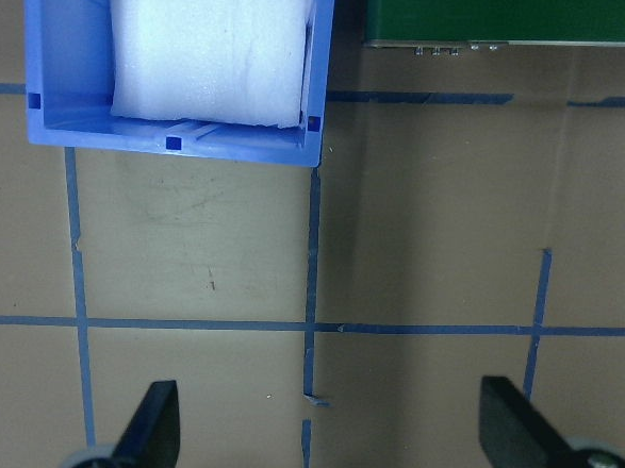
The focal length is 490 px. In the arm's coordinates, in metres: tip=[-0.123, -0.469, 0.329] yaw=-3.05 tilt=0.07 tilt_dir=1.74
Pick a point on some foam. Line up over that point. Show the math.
Foam: pixel (210, 29)
Where the gripper would land: (299, 209)
Error right in the image ≈ -0.073 m
Error up in the image ≈ 0.165 m
Image right, in the arm's axes = (cos(yaw), sin(yaw)) = (cos(-3.05), sin(-3.05)) = (-0.996, -0.091)
Image up, in the arm's axes = (-sin(yaw), cos(yaw)) = (0.091, -0.996)
Move = error right × image right + error up × image up = -0.073 × (-0.996, -0.091) + 0.165 × (0.091, -0.996) = (0.088, -0.158) m
New position = tip + move = (-0.123, -0.469) + (0.088, -0.158) = (-0.035, -0.627) m
Distance to move = √(0.088² + (-0.158)²) = 0.181 m
Lined up before moving (within 0.02 m)? 0.181 ≥ 0.02, so no
